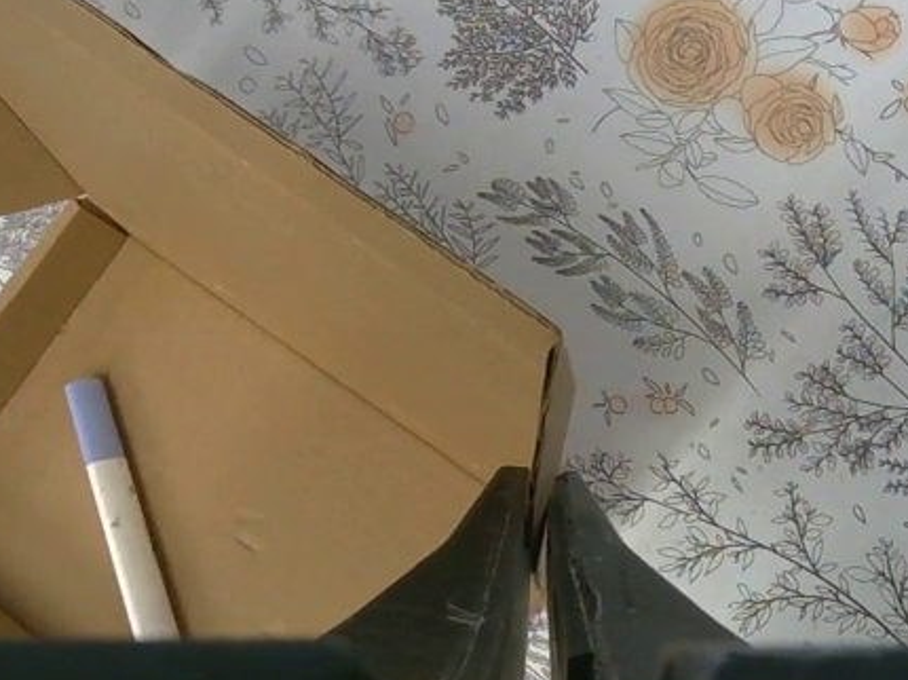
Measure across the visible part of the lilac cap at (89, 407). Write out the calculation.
Actual span ≈ 2.9 cm
Endpoints: (81, 378), (105, 459)
Span in pixels = √((105 − 81)² + (459 − 378)²) = 84 px
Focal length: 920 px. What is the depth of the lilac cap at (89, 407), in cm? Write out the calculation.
Depth = focal length × actual span / span in pixels = 920 × 2.9 / 84 = 31.8 cm
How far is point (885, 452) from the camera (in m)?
0.278
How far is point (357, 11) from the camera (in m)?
0.326
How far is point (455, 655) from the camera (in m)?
0.075
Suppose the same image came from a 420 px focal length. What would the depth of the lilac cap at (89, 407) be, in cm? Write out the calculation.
Depth = focal length × actual span / span in pixels = 420 × 2.9 / 84 = 14.5 cm
